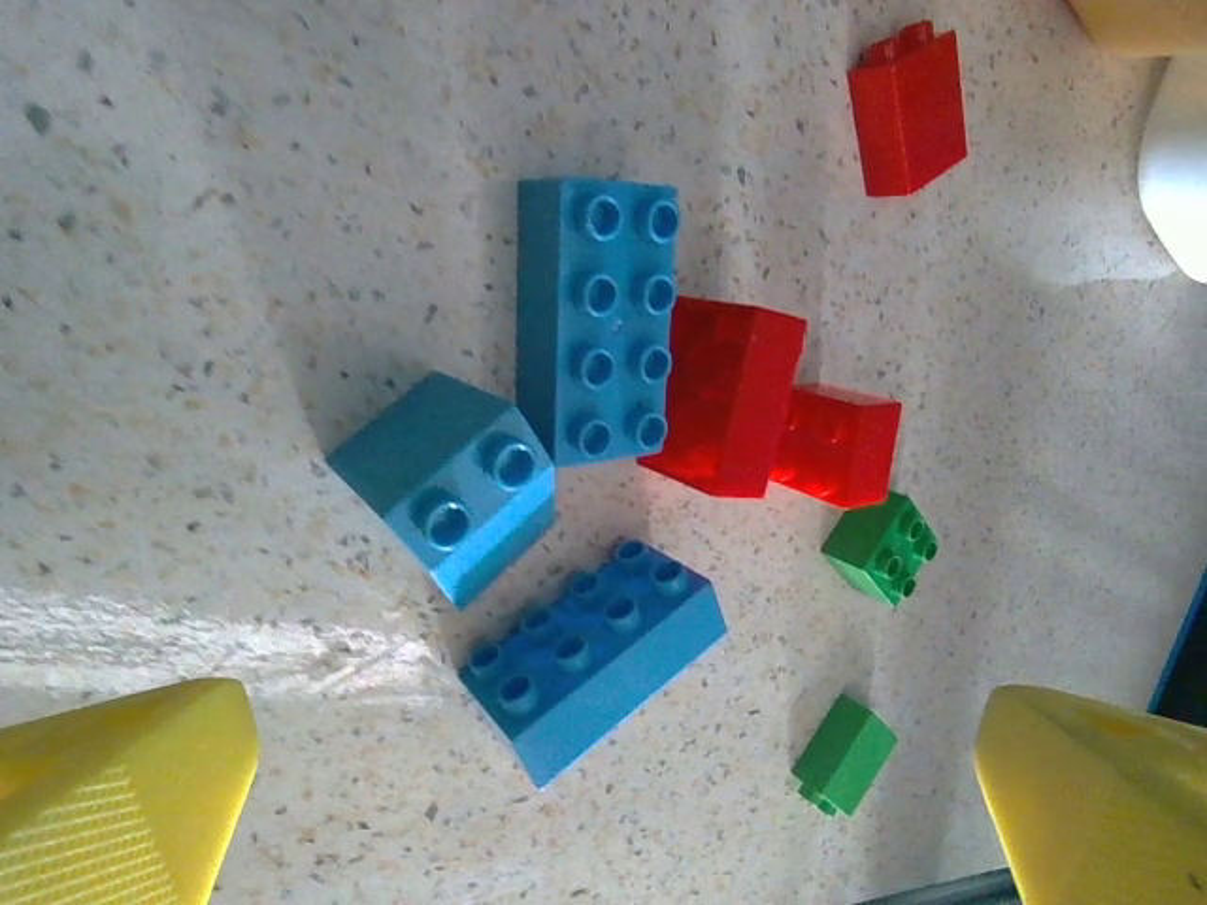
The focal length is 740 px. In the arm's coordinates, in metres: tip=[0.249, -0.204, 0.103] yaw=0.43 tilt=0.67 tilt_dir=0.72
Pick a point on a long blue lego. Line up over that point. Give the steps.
Long blue lego: pixel (585, 658)
Where the gripper would land: (437, 568)
Offset right in the image ≈ 0.038 m
Offset up in the image ≈ -0.039 m
Image right, in the arm's axes = (cos(yaw), sin(yaw)) = (cos(0.43), sin(0.43)) = (0.909, 0.417)
Image up, in the arm's axes = (-sin(yaw), cos(yaw)) = (-0.417, 0.909)
Move = offset right · image right + offset up · image up = 0.038 · (0.909, 0.417) + (-0.039) · (-0.417, 0.909) = (0.051, -0.020) m
Goal = tip + move = (0.249, -0.204) + (0.051, -0.020) = (0.300, -0.224) m
Distance to move = √(0.051² + (-0.020)²) = 0.055 m
Already lined up (within 0.02 m)? 0.055 ≥ 0.02, so no
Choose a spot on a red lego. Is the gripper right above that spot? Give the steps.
Red lego: pixel (908, 98)
Where the gripper would land: (437, 568)
Offset right in the image ≈ 0.158 m
Offset up in the image ≈ 0.096 m
Image right, in the arm's axes = (cos(yaw), sin(yaw)) = (cos(0.43), sin(0.43)) = (0.909, 0.417)
Image up, in the arm's axes = (-sin(yaw), cos(yaw)) = (-0.417, 0.909)
Move = offset right · image right + offset up · image up = 0.158 · (0.909, 0.417) + 0.096 · (-0.417, 0.909) = (0.104, 0.153) m
Goal = tip + move = (0.249, -0.204) + (0.104, 0.153) = (0.353, -0.051) m
Distance to move = √(0.104² + 0.153²) = 0.185 m
Lined up (within 0.02 m)? 0.185 ≥ 0.02, so no
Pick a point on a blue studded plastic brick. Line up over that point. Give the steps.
Blue studded plastic brick: pixel (596, 240)
Where the gripper would land: (437, 568)
Offset right in the image ≈ 0.047 m
Offset up in the image ≈ 0.058 m
Image right, in the arm's axes = (cos(yaw), sin(yaw)) = (cos(0.43), sin(0.43)) = (0.909, 0.417)
Image up, in the arm's axes = (-sin(yaw), cos(yaw)) = (-0.417, 0.909)
Move = offset right · image right + offset up · image up = 0.047 · (0.909, 0.417) + 0.058 · (-0.417, 0.909) = (0.019, 0.072) m
Goal = tip + move = (0.249, -0.204) + (0.019, 0.072) = (0.268, -0.132) m
Distance to move = √(0.019² + 0.072²) = 0.074 m
Already lined up (within 0.02 m)? 0.074 ≥ 0.02, so no
